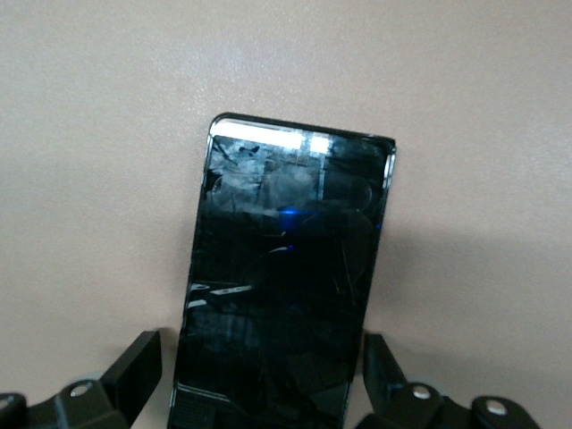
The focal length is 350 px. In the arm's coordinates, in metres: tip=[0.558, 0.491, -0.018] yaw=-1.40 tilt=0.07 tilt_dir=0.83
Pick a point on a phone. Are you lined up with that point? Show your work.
Phone: pixel (286, 267)
Spot straight below the gripper: (265, 341)
Gap right in the picture ≈ 0.011 m
Gap up in the picture ≈ 0.041 m
Picture right, in the arm's axes = (cos(yaw), sin(yaw)) = (cos(-1.40), sin(-1.40)) = (0.170, -0.985)
Picture up, in the arm's axes = (-sin(yaw), cos(yaw)) = (0.985, 0.170)
Move = gap right × picture right + gap up × picture up = 0.011 × (0.170, -0.985) + 0.041 × (0.985, 0.170) = (0.042, -0.004) m
Goal = tip + move = (0.558, 0.491) + (0.042, -0.004) = (0.600, 0.487) m
Distance to move = √(0.042² + (-0.004)²) = 0.042 m
Lined up (within 0.02 m)? 0.042 ≥ 0.02, so no
